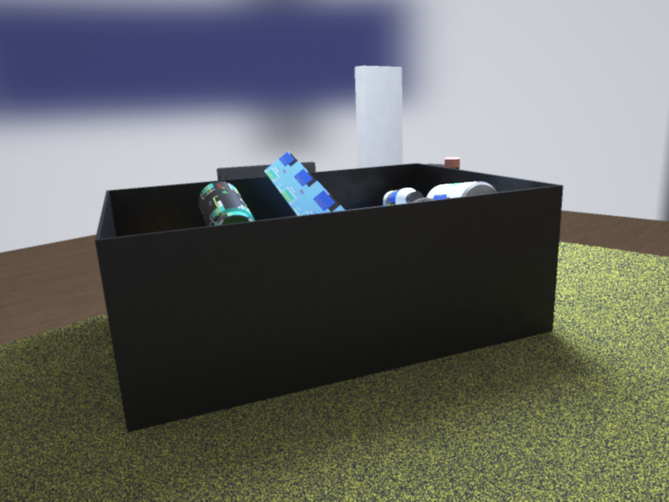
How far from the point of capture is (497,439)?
0.540m

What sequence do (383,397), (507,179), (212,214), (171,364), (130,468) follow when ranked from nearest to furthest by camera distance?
(130,468) < (171,364) < (383,397) < (212,214) < (507,179)

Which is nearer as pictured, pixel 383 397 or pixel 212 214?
pixel 383 397

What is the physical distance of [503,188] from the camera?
839 mm

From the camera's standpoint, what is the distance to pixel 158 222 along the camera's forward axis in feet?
3.027

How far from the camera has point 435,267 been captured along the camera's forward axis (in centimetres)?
68.1

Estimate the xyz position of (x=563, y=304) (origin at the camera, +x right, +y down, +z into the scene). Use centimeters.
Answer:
(38.8, 9.0, 88.7)

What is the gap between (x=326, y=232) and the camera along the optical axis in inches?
24.12

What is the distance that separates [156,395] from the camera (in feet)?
1.912

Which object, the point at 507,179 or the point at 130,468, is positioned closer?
the point at 130,468

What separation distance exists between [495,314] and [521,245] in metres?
0.102

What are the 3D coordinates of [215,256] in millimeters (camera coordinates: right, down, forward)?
(-130, 6, 571)

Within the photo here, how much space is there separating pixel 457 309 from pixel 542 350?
0.443 feet

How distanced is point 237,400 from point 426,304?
0.880 ft

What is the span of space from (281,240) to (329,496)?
10.61 inches

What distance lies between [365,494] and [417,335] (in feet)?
0.860

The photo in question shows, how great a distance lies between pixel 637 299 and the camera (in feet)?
2.923

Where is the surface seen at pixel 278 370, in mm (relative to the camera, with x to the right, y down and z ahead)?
(-68, 144, 631)

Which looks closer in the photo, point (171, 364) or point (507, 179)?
point (171, 364)

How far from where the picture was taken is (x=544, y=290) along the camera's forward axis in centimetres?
76.0

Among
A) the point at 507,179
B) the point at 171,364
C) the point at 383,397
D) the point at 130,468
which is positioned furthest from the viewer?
the point at 507,179

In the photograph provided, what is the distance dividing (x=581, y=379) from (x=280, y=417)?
0.373 meters

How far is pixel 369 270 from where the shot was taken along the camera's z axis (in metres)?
0.646
